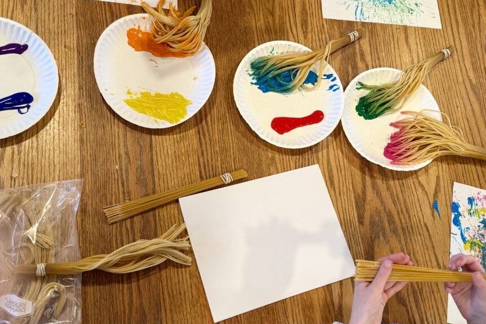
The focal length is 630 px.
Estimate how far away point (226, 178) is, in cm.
111.5
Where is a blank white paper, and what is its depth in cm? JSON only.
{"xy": [266, 241], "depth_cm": 111.0}
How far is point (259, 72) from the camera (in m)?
1.20
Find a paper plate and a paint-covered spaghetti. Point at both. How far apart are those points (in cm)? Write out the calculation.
Paper plate: at (148, 73), depth: about 114.3 cm
Paint-covered spaghetti: at (432, 141), depth: about 122.8 cm
Offset across the image: about 55.0 cm
Depth offset = 122.8 - 114.3 = 8.5 cm
Distance = sqrt(offset across the image^2 + depth offset^2) = sqrt(55.0^2 + 8.5^2) = 55.7 cm
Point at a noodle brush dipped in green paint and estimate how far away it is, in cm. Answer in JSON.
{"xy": [398, 88], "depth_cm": 124.6}
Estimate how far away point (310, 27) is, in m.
1.28
